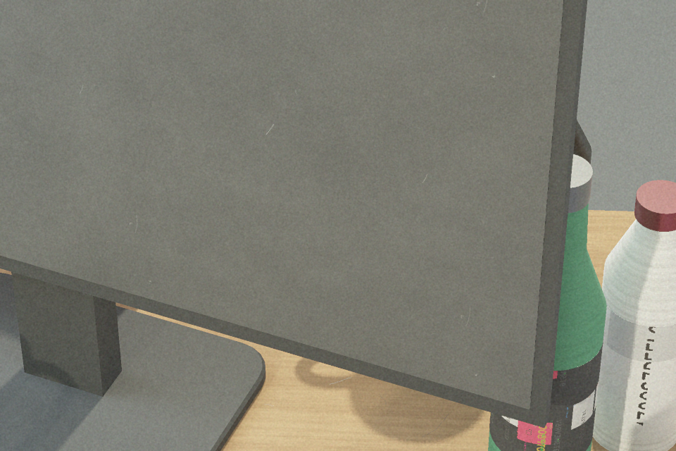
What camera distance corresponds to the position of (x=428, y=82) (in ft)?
3.32

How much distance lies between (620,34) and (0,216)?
6.111 feet

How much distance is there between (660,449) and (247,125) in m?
0.35

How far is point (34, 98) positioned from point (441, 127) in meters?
0.24

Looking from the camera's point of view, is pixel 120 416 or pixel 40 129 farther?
pixel 120 416

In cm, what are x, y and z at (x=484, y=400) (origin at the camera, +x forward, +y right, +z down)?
(112.8, 7.9, 9.5)

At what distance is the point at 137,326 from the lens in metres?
1.32

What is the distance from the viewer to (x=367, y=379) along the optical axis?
51.15 inches

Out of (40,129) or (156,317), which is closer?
(40,129)

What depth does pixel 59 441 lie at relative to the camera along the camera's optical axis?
1.24m

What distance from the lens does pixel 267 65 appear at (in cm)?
104.6

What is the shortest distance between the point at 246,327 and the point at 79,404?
0.506 feet

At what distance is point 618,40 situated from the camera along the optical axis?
2.93 meters

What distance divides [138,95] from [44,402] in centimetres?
25.9

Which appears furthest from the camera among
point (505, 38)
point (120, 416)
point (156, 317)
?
point (156, 317)

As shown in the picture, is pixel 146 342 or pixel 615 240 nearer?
pixel 146 342

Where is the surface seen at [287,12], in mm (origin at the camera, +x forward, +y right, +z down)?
(1021, -25, -105)

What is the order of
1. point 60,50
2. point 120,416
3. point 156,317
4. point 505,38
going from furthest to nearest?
1. point 156,317
2. point 120,416
3. point 60,50
4. point 505,38

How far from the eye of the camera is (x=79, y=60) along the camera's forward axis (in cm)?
109.7

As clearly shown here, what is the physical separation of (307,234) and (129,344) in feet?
0.80

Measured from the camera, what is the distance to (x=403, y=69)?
1013 mm

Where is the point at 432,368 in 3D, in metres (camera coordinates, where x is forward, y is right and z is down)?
(1.129, 0.051, 0.077)

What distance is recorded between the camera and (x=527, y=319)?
42.49 inches
